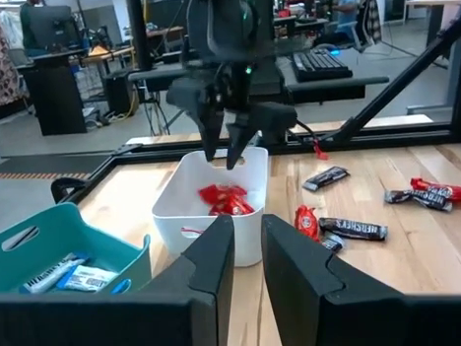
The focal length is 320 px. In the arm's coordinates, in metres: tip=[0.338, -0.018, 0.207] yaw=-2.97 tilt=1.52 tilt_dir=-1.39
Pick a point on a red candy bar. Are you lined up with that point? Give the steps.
Red candy bar: at (457, 193)
Going straight down, the gripper lands: below the picture
Gap right in the picture ≈ 0.295 m
Gap up in the picture ≈ 0.290 m
Picture right, in the arm's axes = (cos(yaw), sin(yaw)) = (cos(-2.97), sin(-2.97)) = (-0.985, -0.171)
Picture up, in the arm's axes = (-sin(yaw), cos(yaw)) = (0.171, -0.985)
Move = gap right × picture right + gap up × picture up = 0.295 × (-0.985, -0.171) + 0.290 × (0.171, -0.985) = (-0.241, -0.336) m
Target = tip + move = (0.338, -0.018) + (-0.241, -0.336) = (0.097, -0.354) m
Distance to move = √((-0.241)² + (-0.336)²) = 0.413 m
Lined up (within 0.02 m)? 0.413 ≥ 0.02, so no
